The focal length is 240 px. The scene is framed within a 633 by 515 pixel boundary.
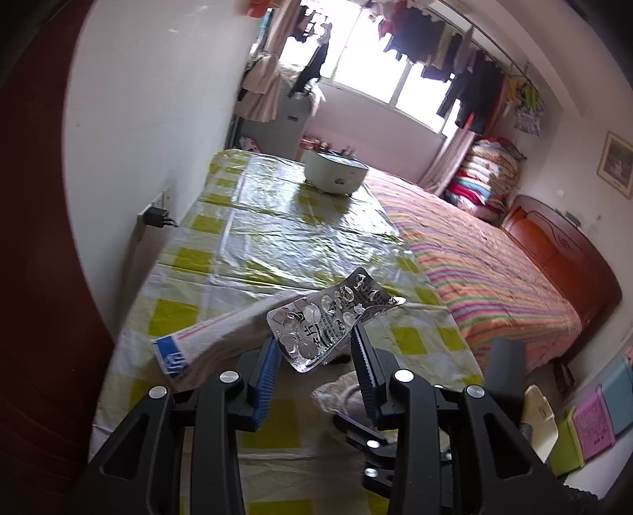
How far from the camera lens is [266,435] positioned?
0.606 ft

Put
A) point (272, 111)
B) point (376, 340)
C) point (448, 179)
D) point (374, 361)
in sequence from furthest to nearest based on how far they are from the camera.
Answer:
point (448, 179) > point (272, 111) > point (376, 340) > point (374, 361)

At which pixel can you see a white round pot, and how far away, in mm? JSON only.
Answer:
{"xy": [336, 170], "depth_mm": 692}

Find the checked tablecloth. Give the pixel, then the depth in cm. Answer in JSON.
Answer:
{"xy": [277, 222], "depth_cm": 50.1}

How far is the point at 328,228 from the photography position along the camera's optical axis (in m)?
0.561

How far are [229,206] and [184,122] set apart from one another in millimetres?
468

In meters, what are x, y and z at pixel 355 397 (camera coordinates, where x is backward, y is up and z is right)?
(-0.186, -0.111, 0.034)

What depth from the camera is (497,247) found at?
1308 mm

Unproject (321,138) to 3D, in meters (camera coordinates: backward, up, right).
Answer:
(-2.418, 1.437, 0.055)

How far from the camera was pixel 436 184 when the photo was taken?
2.659m

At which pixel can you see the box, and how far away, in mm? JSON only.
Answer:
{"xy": [206, 337], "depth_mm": 186}

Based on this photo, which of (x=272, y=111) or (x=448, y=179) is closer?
(x=272, y=111)

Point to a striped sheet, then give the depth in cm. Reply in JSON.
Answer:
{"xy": [495, 269], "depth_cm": 83.8}

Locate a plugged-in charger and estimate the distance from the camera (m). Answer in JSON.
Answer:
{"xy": [156, 216], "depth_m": 0.560}

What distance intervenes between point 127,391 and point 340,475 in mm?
220

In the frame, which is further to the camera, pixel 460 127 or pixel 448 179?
pixel 448 179

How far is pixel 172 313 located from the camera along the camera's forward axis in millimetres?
249

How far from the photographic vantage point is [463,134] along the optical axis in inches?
87.99

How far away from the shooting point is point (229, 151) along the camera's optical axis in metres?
0.809

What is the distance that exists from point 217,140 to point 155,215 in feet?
2.908

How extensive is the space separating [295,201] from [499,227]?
2.638 metres

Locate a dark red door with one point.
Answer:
[40,277]

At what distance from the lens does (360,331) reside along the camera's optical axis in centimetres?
11.1
